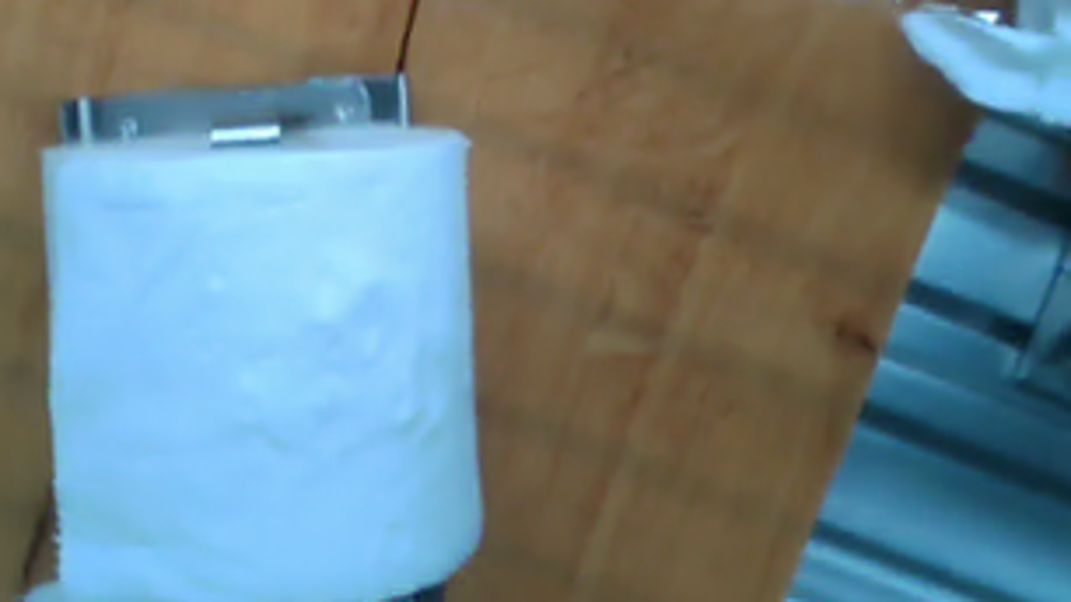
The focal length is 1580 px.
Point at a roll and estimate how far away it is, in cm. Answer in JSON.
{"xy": [264, 383], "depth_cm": 36.0}
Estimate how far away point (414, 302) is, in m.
0.371
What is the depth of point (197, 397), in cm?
36.1
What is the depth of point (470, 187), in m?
0.477
